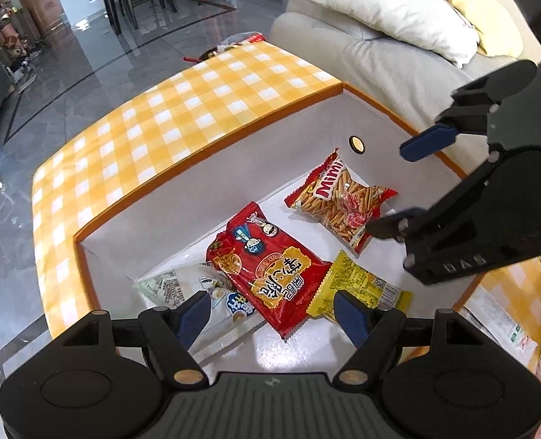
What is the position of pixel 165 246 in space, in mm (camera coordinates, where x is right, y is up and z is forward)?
(-107, -27, 270)

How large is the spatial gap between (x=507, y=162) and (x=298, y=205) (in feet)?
0.687

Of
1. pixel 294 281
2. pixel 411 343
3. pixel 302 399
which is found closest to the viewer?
pixel 302 399

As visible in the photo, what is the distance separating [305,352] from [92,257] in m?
0.209

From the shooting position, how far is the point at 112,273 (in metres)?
0.230

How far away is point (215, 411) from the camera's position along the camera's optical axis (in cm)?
4.7

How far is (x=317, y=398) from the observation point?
0.170ft

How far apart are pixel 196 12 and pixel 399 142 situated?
244.8 centimetres

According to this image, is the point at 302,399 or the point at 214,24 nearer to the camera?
the point at 302,399

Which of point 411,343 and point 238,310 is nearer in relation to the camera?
point 411,343

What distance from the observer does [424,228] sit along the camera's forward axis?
0.121 m

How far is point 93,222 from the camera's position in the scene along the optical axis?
0.637 feet

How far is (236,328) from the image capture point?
0.225 meters

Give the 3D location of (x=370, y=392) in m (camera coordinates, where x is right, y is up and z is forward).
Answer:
(0.024, -0.041, 0.054)

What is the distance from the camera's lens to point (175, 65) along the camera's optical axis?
1.355 m

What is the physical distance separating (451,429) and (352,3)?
72.7 cm

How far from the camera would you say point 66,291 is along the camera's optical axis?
28.4 centimetres

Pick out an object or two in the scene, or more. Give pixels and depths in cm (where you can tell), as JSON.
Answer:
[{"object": "printed sheet", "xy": [496, 320], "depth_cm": 20.0}, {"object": "large red pack", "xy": [266, 267], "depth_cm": 25.1}, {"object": "red Mimi pack", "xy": [340, 203], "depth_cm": 26.7}, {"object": "yellow pack", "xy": [357, 287]}, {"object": "white pack", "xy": [188, 290]}]
